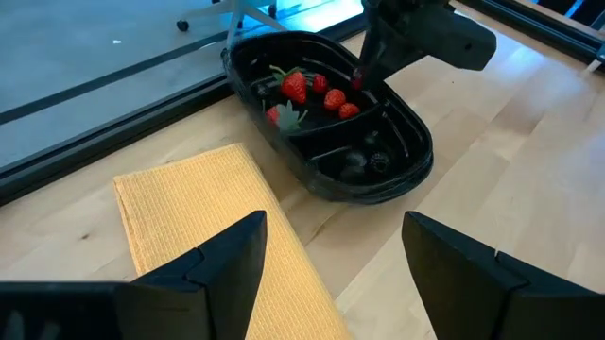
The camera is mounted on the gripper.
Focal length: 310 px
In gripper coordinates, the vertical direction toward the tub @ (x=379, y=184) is down.
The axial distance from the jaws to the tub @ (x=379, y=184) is 5.4 in.
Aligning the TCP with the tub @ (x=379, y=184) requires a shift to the right.
